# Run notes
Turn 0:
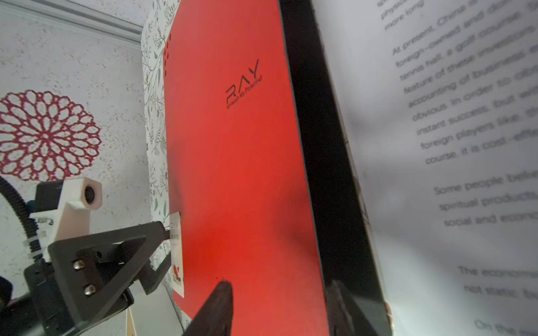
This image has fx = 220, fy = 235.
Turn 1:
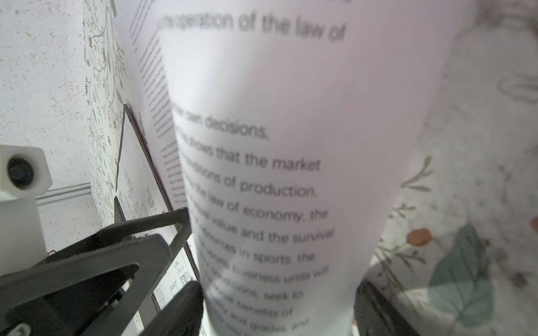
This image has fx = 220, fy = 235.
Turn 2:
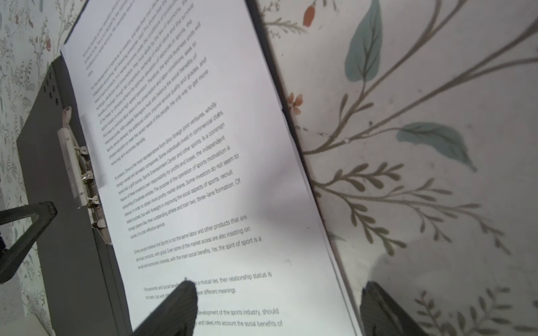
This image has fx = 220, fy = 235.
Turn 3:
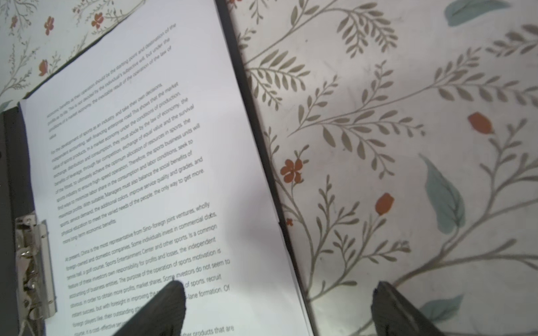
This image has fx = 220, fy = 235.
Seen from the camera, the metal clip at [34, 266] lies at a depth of 8 inches.
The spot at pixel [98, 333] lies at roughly 6 inches from the camera.
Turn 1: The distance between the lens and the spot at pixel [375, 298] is 3 inches.
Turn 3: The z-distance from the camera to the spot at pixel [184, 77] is 6 inches.
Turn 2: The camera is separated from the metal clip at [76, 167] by 8 inches.
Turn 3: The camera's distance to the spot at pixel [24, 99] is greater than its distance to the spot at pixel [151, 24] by 2 inches.
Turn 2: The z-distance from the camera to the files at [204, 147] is 6 inches.
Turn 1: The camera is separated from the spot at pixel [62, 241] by 30 inches.
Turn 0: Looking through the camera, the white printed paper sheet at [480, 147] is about 3 inches away.
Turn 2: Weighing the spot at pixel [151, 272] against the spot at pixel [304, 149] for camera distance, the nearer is the spot at pixel [304, 149].
